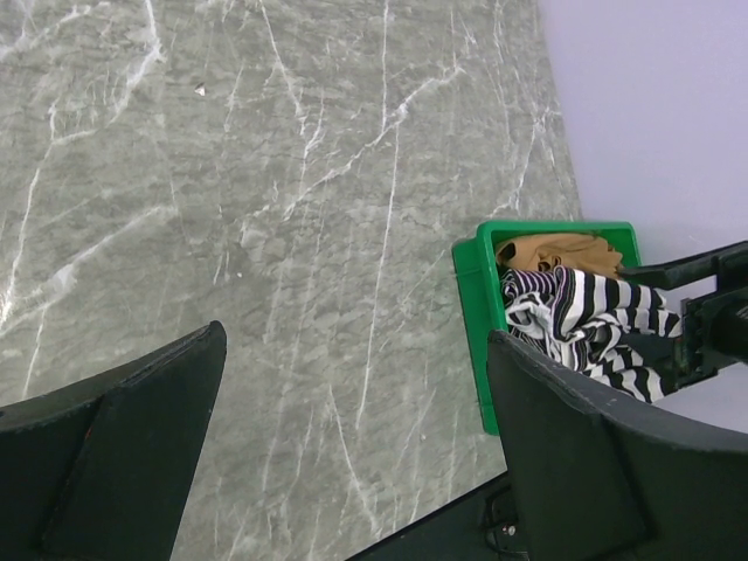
For alignment with the green tray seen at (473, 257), the direction of travel is right.
Measured along the approach axis, the fingertips are short of the green tray by twenty-six centimetres.
